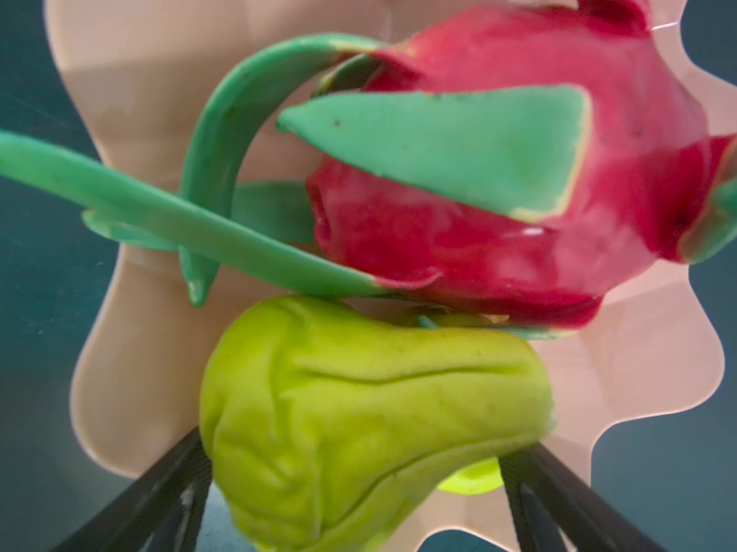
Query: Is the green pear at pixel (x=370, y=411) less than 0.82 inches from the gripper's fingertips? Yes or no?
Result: no
